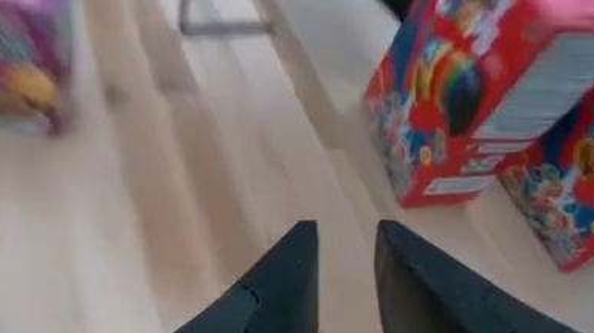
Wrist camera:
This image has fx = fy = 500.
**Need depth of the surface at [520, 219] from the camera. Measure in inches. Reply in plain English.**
Maybe 10.8 in.

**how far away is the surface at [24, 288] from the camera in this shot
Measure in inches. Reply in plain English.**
The surface at [24, 288] sits about 12.5 in away.

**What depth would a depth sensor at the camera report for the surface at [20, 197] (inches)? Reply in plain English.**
The camera is 13.8 in from the surface at [20, 197].

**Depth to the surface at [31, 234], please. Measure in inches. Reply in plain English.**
About 13.3 in.

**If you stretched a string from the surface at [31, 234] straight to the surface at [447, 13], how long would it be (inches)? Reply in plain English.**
About 11.6 in, straight-line.

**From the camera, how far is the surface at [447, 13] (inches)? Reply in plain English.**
Around 8.9 in.

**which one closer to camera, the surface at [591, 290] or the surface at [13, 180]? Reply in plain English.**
Should be the surface at [591, 290].

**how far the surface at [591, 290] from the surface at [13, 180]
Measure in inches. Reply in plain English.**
14.5 in or so.

